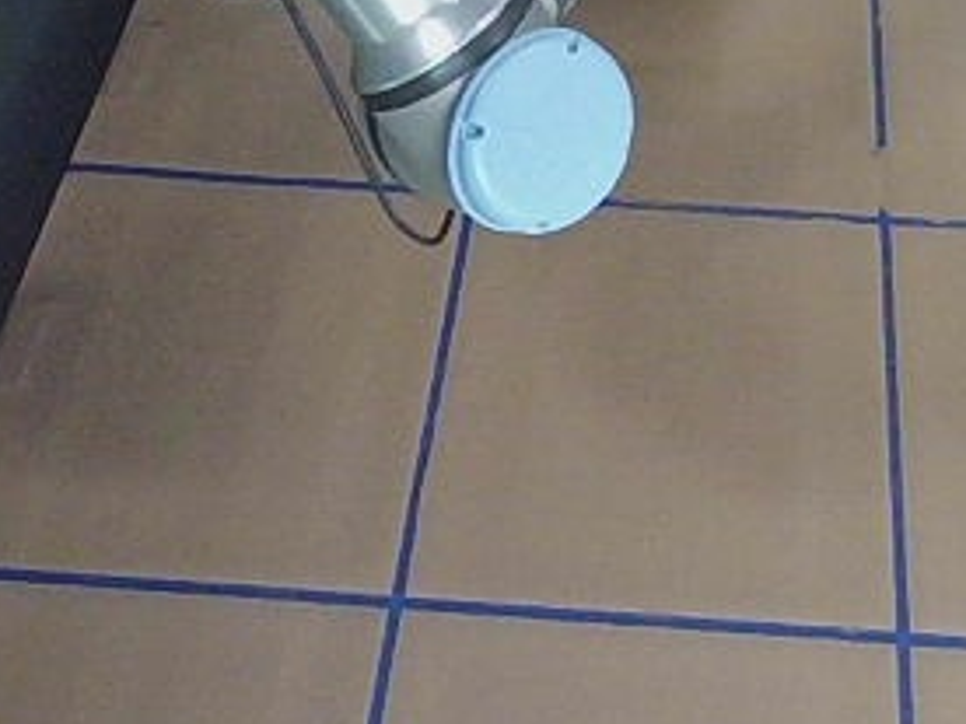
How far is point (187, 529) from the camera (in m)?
1.057
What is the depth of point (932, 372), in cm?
114.0
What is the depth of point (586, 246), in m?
1.218
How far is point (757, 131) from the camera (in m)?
1.301
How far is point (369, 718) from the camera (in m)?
0.972
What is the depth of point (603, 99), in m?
0.730
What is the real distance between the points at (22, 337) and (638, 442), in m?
0.560
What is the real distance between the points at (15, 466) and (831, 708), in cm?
69.9
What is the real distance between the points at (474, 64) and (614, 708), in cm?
53.3
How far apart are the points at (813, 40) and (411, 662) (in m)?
0.749
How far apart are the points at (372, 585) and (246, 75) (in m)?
0.579
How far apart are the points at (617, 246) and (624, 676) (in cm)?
40.2
